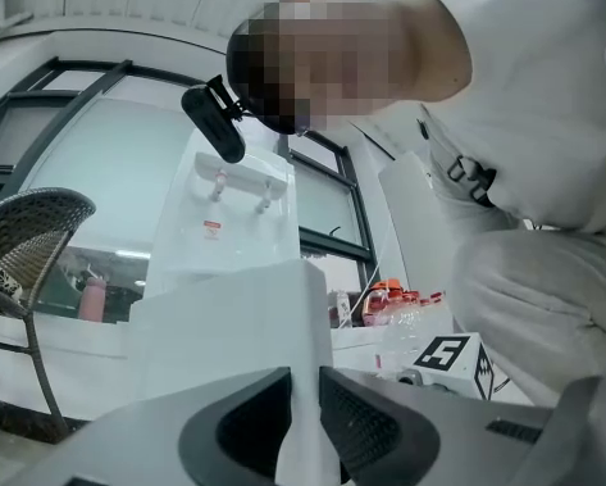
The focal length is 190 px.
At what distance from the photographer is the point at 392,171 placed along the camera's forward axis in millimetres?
1760

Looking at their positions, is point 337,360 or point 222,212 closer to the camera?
point 222,212

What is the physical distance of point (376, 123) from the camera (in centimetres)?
235.7

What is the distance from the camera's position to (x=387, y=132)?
8.149 feet

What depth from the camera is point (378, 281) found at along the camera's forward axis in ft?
5.141

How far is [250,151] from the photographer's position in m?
0.484

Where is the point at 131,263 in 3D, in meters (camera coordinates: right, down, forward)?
(-0.822, 0.071, 0.738)

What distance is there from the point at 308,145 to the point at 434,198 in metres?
1.449

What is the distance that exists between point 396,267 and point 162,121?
7.096 feet

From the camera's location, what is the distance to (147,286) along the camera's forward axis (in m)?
0.236

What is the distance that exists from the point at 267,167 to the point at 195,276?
1.128 feet

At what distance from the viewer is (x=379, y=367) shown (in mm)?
653

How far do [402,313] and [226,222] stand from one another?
71.6 cm

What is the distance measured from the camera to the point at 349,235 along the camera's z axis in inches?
69.51

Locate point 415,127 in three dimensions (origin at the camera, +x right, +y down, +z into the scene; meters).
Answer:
(1.551, -1.655, 2.331)

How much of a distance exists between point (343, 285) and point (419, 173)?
117.5 cm

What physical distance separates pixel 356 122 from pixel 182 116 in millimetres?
1937

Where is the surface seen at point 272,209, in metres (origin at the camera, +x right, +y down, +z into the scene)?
(-0.077, -0.085, 0.486)

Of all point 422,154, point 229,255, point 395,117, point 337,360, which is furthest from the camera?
point 422,154

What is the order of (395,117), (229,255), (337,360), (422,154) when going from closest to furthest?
(229,255) → (337,360) → (395,117) → (422,154)

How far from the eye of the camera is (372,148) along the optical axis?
2293 mm

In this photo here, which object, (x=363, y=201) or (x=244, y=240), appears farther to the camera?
(x=363, y=201)

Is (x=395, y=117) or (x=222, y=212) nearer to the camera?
(x=222, y=212)
